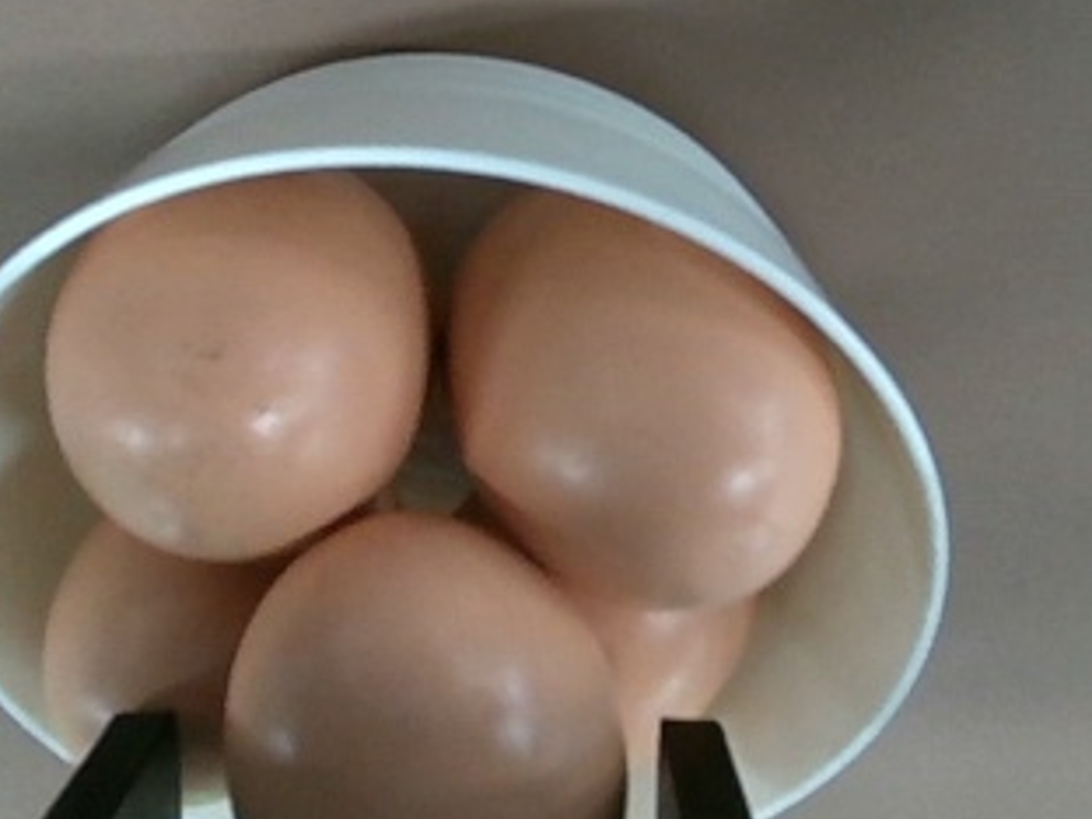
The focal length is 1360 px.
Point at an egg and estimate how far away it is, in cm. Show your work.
Position in the image: (239, 330)
Endpoints: (46, 394), (425, 347)
Size in the image = sqrt((425 - 46)^2 + (394 - 347)^2) = 382 px
True size ≈ 4.0 cm
Distance = focal length * true size / size in the image = 1360 * 4.0 / 382 = 14.2 cm
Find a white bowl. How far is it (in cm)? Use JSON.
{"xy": [449, 131], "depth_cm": 13.5}
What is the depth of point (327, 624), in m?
0.137
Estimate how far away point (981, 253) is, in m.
0.182
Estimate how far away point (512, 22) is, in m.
0.166
